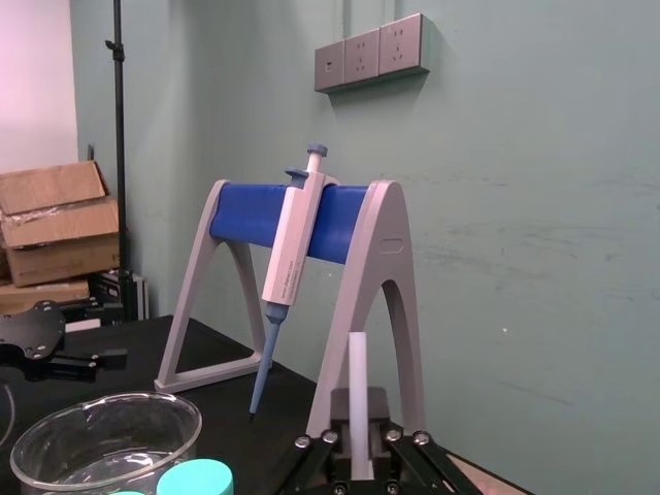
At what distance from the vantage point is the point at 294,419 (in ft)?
1.536

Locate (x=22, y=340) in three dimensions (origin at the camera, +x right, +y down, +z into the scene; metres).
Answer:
(-0.273, 0.076, 0.352)

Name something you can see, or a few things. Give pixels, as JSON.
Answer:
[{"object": "rod", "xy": [358, 396]}]

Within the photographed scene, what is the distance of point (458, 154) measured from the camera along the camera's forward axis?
2.252ft

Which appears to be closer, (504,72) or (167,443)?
(167,443)

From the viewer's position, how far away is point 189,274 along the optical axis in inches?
20.31

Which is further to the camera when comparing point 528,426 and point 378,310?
point 378,310

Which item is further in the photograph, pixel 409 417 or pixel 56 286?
pixel 56 286

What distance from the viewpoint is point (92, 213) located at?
66.14 inches

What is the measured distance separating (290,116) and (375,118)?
271 millimetres

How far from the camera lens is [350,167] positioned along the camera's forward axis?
0.861 metres

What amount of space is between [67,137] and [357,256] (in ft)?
8.740

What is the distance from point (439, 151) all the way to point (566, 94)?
8.16 inches

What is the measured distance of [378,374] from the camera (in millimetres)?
828

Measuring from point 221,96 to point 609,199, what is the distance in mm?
1049

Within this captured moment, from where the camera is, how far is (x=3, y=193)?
60.76 inches

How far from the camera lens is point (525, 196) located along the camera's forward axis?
615mm

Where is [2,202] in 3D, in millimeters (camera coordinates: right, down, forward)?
(-1268, -197, 1539)
